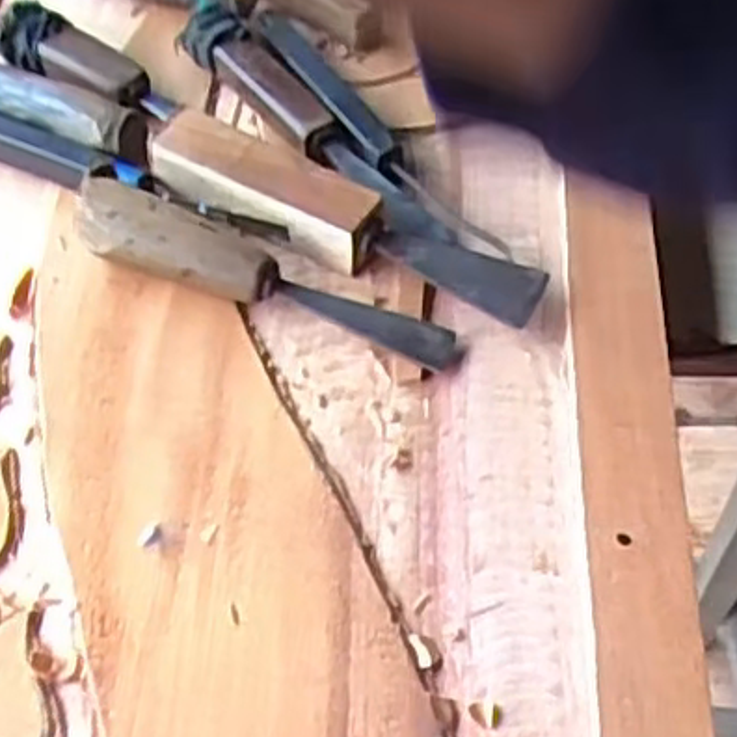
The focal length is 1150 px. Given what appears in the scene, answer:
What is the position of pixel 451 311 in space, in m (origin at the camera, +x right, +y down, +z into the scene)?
(0.040, -0.027, 0.564)

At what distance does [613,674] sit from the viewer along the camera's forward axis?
44.9cm

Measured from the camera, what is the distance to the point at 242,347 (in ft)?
1.836

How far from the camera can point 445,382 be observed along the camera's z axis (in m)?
0.545

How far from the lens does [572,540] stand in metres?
0.491

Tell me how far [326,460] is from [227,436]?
4.6cm

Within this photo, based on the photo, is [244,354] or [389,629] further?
[244,354]

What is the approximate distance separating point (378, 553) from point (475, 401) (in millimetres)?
92

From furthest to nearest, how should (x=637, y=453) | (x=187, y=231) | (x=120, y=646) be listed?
(x=187, y=231), (x=637, y=453), (x=120, y=646)

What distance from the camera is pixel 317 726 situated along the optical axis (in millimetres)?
439

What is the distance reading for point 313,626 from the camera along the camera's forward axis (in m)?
0.467

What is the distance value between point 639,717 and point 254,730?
0.148 m

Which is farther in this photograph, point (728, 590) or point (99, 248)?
point (728, 590)

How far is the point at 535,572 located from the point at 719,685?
1016 millimetres

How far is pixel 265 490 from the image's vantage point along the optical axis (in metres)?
0.504

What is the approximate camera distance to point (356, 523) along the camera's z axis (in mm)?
498

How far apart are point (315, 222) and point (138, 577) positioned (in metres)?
0.197

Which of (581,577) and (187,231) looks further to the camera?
(187,231)

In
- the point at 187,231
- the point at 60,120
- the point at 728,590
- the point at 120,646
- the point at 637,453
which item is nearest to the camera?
the point at 120,646

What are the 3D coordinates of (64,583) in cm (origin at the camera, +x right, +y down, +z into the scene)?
(-13.0, 9.2, 48.5)

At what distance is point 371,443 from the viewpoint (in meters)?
0.524

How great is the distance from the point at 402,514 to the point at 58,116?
11.88 inches

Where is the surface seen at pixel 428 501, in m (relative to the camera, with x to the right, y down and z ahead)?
(0.027, 0.059, 0.507)
